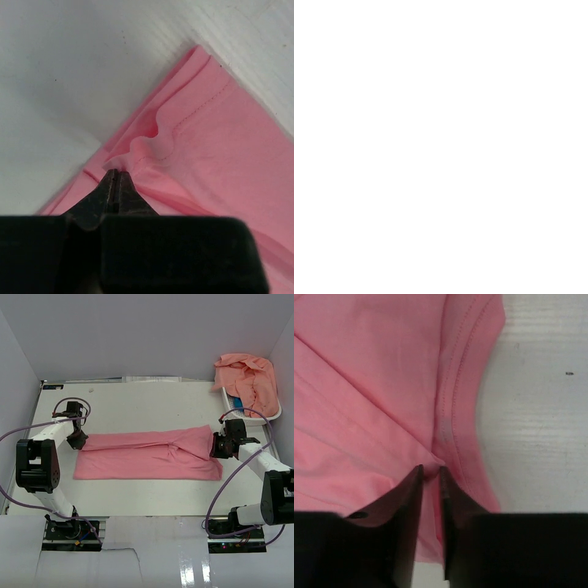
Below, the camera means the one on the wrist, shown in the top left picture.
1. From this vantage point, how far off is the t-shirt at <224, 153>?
16.7cm
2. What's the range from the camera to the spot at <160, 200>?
18.1cm
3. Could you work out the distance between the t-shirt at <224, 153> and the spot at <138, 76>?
7.7cm
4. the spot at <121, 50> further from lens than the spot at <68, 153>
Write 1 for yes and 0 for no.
0
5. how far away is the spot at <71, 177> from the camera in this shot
17.8cm
